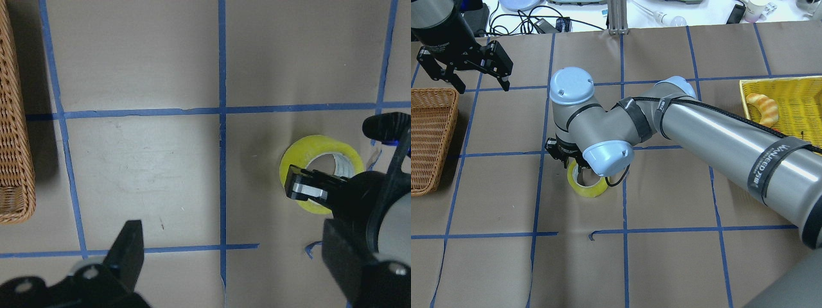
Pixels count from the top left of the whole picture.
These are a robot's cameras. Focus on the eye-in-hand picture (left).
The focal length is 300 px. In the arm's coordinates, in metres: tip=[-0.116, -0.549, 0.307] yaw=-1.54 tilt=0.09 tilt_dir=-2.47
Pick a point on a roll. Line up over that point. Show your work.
Roll: at (302, 158)
Going straight down, the gripper lands at: (211, 122)
Gap right in the picture ≈ 0.126 m
Gap up in the picture ≈ -0.045 m
Picture right, in the arm's axes = (cos(yaw), sin(yaw)) = (cos(-1.54), sin(-1.54)) = (0.031, -1.000)
Picture up, in the arm's axes = (-sin(yaw), cos(yaw)) = (1.000, 0.031)
Move = gap right * picture right + gap up * picture up = 0.126 * (0.031, -1.000) + (-0.045) * (1.000, 0.031) = (-0.041, -0.127) m
Goal = tip + move = (-0.116, -0.549) + (-0.041, -0.127) = (-0.157, -0.676) m
Distance to move = sqrt((-0.041)^2 + (-0.127)^2) = 0.133 m
Lined up to begin with (within 0.02 m)? 0.133 >= 0.02, so no
